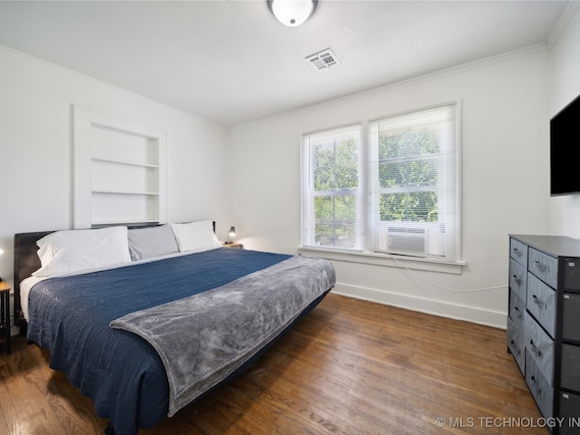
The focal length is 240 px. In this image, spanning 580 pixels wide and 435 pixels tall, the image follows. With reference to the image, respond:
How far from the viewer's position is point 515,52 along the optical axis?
2199mm

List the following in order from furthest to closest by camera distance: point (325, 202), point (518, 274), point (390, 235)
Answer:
1. point (325, 202)
2. point (390, 235)
3. point (518, 274)

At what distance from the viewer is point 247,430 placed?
129 cm

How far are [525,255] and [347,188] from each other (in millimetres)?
2006

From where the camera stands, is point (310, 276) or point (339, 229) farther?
point (339, 229)

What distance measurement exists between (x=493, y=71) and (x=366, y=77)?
124 centimetres

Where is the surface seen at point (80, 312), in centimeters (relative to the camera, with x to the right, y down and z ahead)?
(-124, 56, 144)

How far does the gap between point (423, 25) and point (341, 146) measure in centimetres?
155

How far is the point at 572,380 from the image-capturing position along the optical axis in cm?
110

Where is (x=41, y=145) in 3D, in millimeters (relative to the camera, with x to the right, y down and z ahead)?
(-2522, -736, 2472)

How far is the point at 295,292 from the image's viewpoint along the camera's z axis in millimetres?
1937

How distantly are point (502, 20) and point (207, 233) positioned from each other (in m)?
3.86

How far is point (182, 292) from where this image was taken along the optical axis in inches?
66.2

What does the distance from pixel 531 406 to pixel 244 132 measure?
452cm

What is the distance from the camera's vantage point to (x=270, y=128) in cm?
392

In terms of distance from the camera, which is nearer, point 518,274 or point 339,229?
point 518,274

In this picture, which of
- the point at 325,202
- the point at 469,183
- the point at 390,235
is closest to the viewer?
the point at 469,183

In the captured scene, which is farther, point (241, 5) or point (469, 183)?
point (469, 183)

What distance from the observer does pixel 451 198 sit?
2552 millimetres

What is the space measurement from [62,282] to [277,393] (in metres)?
1.86

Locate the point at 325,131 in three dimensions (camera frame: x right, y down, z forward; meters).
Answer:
(0.53, -1.25, 3.41)

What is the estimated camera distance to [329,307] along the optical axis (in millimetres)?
2903

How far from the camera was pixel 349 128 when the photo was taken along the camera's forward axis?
3.21 m
